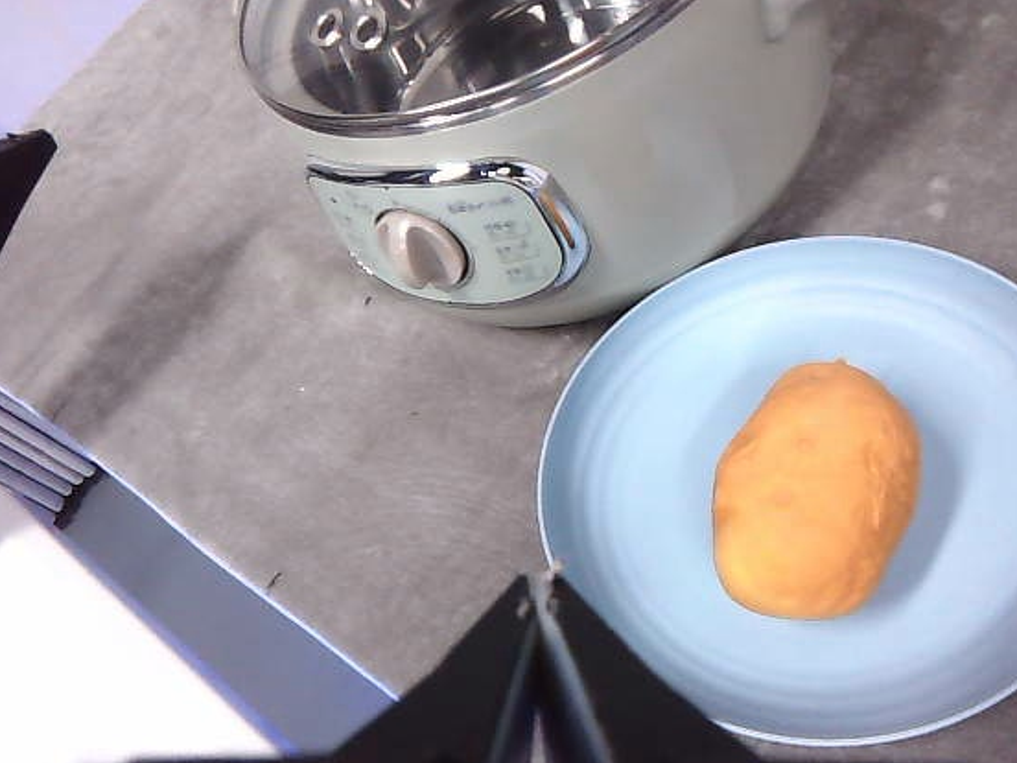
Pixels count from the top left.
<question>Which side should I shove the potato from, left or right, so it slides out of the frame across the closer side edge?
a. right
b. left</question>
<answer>b</answer>
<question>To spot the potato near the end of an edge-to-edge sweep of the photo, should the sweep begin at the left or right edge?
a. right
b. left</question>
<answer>b</answer>
